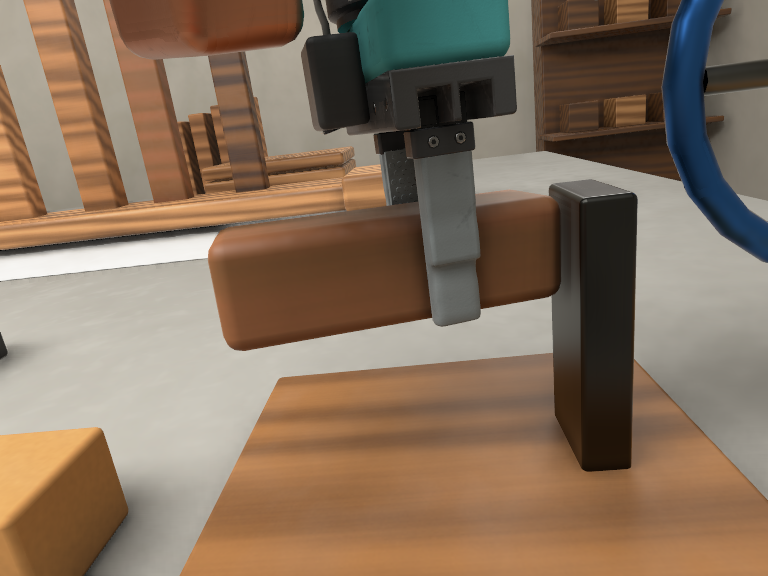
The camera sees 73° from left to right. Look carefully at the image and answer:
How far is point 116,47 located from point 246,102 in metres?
0.311

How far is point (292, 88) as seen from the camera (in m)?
2.934

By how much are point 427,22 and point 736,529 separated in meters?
0.231

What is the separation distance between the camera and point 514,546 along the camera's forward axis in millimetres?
219

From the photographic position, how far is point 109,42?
2.904 m

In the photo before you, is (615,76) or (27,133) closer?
(615,76)

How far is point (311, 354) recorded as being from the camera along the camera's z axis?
0.497m

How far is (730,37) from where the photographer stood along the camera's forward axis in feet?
7.800

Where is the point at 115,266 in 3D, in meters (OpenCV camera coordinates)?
(-0.510, -0.041, 0.994)

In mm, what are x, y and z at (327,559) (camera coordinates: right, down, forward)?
(-24, 117, 225)

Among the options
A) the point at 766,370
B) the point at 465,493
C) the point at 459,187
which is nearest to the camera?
the point at 459,187

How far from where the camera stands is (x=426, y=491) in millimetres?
258

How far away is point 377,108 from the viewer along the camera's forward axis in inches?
8.01

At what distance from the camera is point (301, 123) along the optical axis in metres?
2.990

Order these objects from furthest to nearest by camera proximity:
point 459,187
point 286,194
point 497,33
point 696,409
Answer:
point 286,194, point 696,409, point 459,187, point 497,33

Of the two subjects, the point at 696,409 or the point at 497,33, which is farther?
the point at 696,409

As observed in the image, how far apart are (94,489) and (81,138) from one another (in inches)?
48.61

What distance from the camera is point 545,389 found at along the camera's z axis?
33.6cm

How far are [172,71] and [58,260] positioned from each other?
219.5cm

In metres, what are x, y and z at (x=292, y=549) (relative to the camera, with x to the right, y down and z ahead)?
(-0.041, 0.116, 0.233)

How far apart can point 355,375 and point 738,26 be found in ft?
9.118

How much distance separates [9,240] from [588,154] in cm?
252.8

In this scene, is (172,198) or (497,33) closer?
(497,33)
